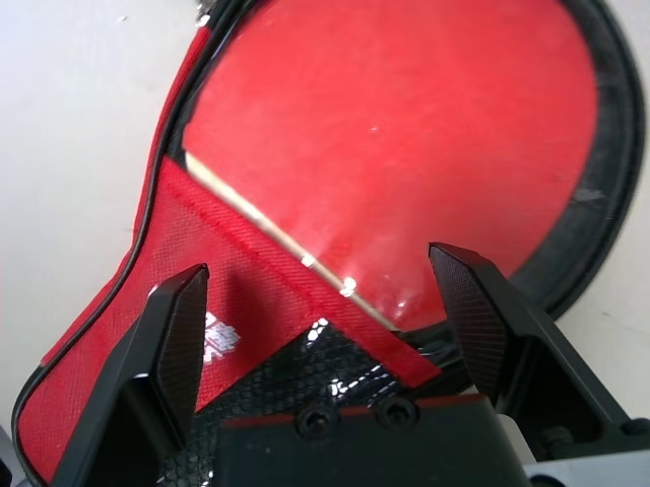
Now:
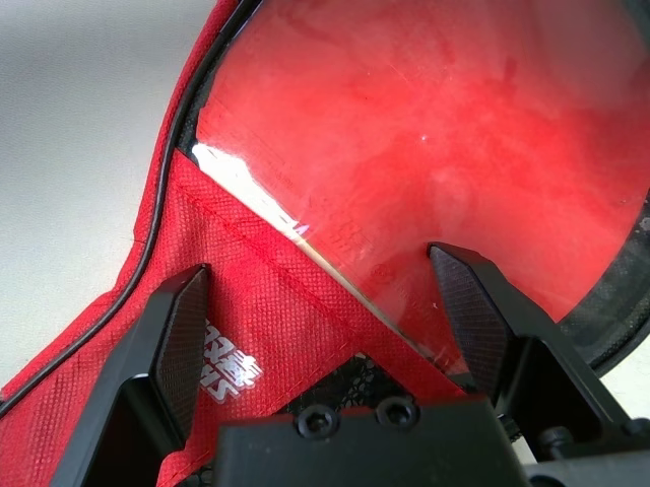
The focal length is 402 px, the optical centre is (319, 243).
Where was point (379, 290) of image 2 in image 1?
[345, 264]
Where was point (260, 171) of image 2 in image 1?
[242, 173]
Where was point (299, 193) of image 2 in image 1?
[274, 188]
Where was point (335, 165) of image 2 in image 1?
[303, 164]
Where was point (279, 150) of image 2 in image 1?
[257, 155]
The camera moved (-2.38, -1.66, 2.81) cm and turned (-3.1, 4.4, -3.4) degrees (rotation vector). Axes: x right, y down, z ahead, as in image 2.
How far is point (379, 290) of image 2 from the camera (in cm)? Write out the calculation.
In image 1: (345, 264)
Lens distortion: small
With the camera's turn undone = (345, 264) rotated by (3.1, -4.4, 3.4) degrees = (313, 243)
Disparity in x = 313 - 379 = -66 px
Pixels from centre = 313 - 319 = -6 px
Depth = (focal length * move right - pixels from centre * move ahead) / disparity = (402 * (-2.38) - (-6) * 2.81) / (-66) = (-956.76 - (-16.86)) / (-66) = -939.9 / (-66) = 14.2 cm
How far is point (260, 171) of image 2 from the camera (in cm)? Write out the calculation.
In image 1: (242, 173)
Lens distortion: small
With the camera's turn undone = (242, 173) rotated by (3.1, -4.4, 3.4) degrees = (213, 143)
Disparity in x = 213 - 260 = -47 px
Pixels from centre = 213 - 319 = -106 px
Depth = (focal length * move right - pixels from centre * move ahead) / disparity = (402 * (-2.38) - (-106) * 2.81) / (-47) = (-956.76 - (-297.86)) / (-47) = -658.9 / (-47) = 14.0 cm
